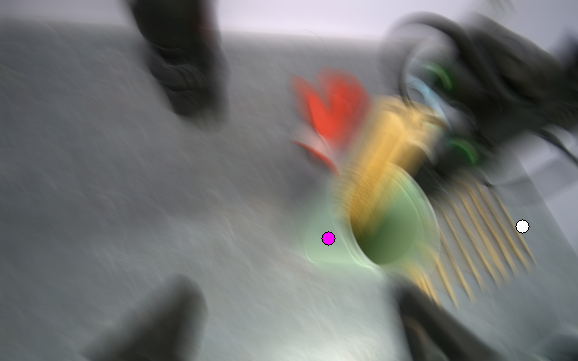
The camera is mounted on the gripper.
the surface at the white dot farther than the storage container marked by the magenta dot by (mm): 244
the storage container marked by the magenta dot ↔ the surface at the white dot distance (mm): 542
